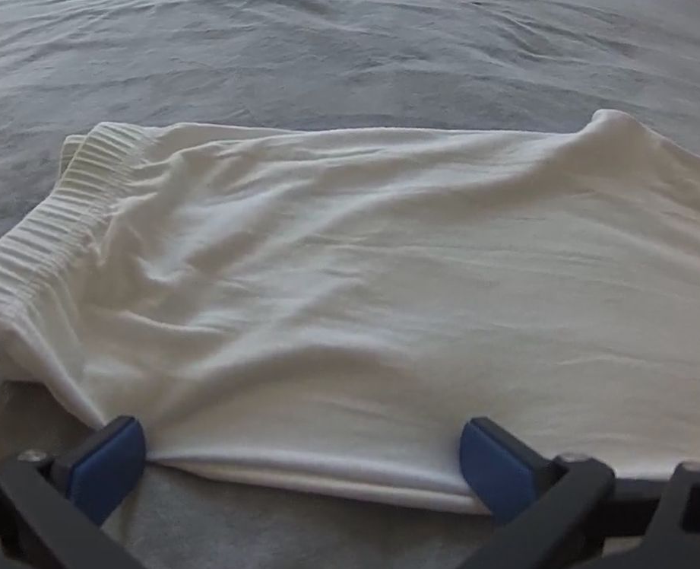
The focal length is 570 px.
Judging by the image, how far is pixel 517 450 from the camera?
0.115 metres

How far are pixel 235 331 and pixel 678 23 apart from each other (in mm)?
563

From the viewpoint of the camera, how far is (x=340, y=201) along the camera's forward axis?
0.210 metres

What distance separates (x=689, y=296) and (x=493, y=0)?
335 millimetres

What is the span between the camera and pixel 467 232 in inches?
8.13

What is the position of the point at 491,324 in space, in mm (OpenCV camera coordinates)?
(46, 13, 180)

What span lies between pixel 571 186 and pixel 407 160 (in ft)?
0.240

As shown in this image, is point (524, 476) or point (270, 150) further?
point (270, 150)

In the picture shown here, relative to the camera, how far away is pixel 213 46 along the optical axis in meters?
0.325

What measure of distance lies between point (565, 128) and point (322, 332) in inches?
7.72

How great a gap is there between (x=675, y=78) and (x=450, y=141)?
0.263 m

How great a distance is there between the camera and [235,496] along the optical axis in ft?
0.464

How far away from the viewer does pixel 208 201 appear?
0.205m

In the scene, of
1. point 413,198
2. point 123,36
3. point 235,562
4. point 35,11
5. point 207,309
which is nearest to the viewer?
point 235,562

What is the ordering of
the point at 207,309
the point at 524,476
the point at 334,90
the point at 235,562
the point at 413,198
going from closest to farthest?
1. the point at 524,476
2. the point at 235,562
3. the point at 207,309
4. the point at 413,198
5. the point at 334,90

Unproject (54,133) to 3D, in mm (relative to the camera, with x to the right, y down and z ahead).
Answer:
(-148, -78, 253)

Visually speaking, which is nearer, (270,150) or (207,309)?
(207,309)

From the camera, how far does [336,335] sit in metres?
0.170

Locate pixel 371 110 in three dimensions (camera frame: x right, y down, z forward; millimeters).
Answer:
(11, -86, 274)

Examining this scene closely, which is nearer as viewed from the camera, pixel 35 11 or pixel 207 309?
pixel 207 309

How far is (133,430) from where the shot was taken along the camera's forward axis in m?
0.126

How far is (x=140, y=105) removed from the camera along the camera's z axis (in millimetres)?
274
